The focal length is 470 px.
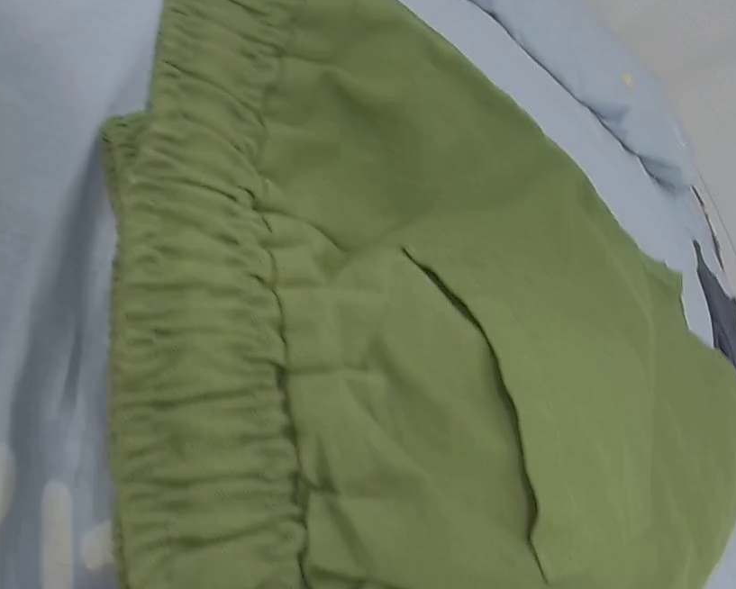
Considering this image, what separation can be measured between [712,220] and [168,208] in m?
1.235

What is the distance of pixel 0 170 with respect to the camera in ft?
0.349

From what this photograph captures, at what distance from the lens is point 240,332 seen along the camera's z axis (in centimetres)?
8.4

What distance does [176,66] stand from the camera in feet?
0.306

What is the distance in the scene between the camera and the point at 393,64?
13.6 cm

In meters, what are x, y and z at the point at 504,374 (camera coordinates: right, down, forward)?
(0.039, 0.022, 0.129)

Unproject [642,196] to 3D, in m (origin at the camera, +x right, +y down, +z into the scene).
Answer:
(0.364, -0.144, 0.583)

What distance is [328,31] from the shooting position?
0.120 m

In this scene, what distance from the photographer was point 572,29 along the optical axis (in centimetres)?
55.9

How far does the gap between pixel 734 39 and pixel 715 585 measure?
1428 mm

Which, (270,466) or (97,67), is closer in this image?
(270,466)

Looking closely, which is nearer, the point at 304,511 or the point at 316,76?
the point at 304,511

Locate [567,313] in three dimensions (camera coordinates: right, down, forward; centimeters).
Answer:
(8.3, 0.6, 18.8)

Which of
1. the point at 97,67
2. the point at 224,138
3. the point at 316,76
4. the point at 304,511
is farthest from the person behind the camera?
the point at 97,67

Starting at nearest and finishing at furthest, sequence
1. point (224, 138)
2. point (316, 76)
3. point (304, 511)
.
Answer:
point (304, 511)
point (224, 138)
point (316, 76)

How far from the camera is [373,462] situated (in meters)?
0.084

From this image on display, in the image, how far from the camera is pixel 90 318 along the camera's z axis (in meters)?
0.103

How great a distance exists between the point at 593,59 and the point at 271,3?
61.8 centimetres

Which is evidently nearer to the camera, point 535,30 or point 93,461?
point 93,461

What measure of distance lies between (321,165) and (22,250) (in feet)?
0.267

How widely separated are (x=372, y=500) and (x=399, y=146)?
110 mm

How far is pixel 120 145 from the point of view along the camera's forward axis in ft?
0.391
